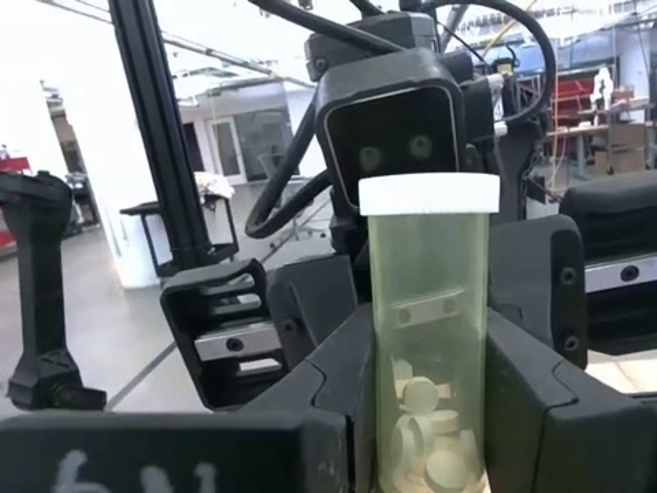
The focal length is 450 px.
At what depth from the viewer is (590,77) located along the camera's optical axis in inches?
145.93

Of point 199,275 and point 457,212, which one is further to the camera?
point 199,275

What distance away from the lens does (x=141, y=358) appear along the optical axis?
277.5 cm

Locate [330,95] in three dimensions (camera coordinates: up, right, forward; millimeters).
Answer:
(48, 1, 142)

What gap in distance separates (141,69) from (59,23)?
387.4cm

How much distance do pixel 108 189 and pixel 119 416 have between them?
416.6 centimetres

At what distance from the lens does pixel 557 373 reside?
6.7 centimetres

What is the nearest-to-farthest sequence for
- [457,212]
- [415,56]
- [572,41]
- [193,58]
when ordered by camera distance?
[457,212], [415,56], [572,41], [193,58]

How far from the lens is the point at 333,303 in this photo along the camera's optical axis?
14.6cm

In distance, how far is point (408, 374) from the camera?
8.0 cm

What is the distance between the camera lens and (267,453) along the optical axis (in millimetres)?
37

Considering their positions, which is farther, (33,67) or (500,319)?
(33,67)

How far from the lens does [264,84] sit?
4.538m

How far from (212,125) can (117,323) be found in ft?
6.933

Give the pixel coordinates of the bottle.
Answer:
(430, 315)

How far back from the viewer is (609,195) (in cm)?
15.1

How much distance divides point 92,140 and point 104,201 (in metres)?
0.488

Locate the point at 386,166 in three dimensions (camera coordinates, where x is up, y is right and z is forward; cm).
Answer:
(2.7, 2.0, 15.2)
